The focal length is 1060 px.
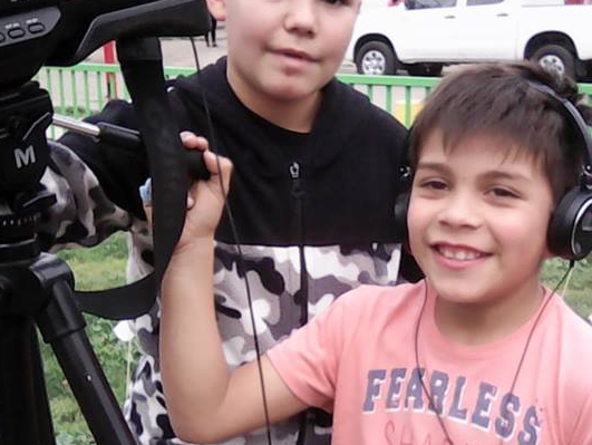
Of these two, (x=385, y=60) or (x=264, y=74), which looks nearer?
(x=264, y=74)

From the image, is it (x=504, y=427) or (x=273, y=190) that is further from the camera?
(x=273, y=190)

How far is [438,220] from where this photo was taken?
121 cm

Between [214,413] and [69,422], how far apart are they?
2662 millimetres

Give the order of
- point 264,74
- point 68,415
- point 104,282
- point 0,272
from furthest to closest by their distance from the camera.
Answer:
point 104,282 > point 68,415 > point 264,74 > point 0,272

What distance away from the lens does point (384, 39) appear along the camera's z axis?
48.1 ft

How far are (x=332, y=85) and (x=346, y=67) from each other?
1604cm

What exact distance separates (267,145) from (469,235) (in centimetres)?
35

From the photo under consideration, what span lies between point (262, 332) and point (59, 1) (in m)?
0.54

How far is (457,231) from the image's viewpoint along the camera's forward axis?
120cm

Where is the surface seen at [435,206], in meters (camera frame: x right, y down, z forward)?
(0.16, -0.02, 1.23)

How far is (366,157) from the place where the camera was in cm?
147

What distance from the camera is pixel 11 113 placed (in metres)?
1.11

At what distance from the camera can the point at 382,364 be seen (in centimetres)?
130

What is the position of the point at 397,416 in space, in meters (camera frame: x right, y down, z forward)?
(0.12, 0.23, 1.27)

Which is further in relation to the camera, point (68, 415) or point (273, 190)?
point (68, 415)

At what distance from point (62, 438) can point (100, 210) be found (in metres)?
2.42

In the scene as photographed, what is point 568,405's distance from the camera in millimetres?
1146

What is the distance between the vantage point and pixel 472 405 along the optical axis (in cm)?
121

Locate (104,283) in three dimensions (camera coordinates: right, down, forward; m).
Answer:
(-0.99, 0.32, 5.54)

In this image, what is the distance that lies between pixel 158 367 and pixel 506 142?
1.91 ft

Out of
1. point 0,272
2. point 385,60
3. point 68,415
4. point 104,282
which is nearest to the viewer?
point 0,272

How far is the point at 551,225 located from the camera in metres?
1.21
